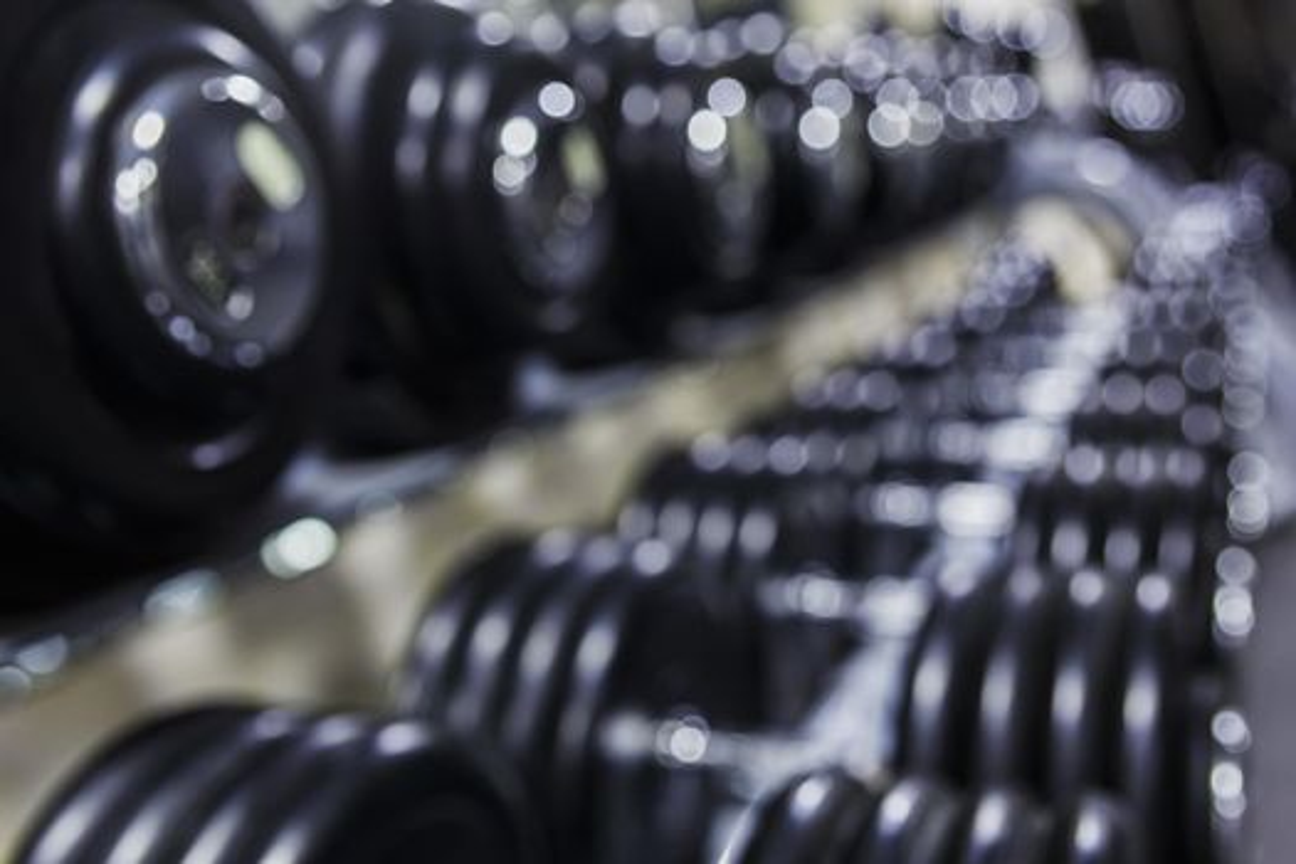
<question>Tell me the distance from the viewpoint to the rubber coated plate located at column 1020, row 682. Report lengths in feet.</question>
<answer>4.9 ft.</answer>
